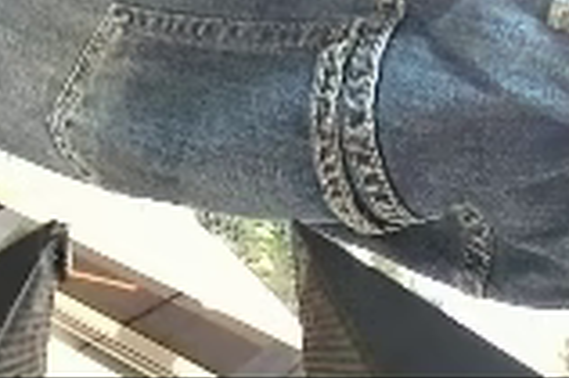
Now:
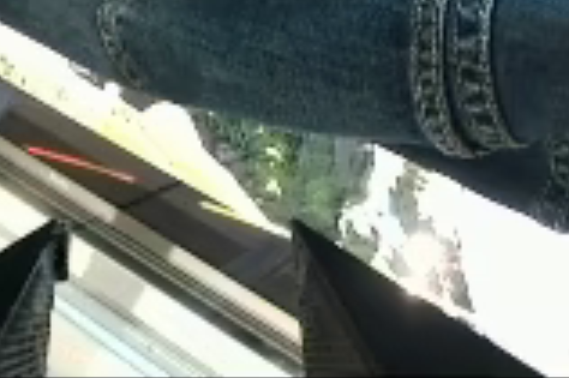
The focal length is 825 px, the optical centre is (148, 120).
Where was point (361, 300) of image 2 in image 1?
on the gripper
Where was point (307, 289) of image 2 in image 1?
on the gripper
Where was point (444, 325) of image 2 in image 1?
on the gripper
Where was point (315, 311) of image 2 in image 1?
on the gripper
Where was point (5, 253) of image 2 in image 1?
on the gripper
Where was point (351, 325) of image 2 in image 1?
on the gripper
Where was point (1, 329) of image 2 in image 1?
on the gripper
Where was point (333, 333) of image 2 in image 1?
on the gripper
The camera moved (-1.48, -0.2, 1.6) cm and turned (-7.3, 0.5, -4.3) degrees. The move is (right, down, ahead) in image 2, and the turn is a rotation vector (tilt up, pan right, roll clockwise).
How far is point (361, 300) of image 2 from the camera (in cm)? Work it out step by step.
In image 1: it moves with the camera, so can't triangulate
Depth ≈ 15.0 cm
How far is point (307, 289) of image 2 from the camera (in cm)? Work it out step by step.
In image 1: it moves with the camera, so can't triangulate
Depth ≈ 17.6 cm
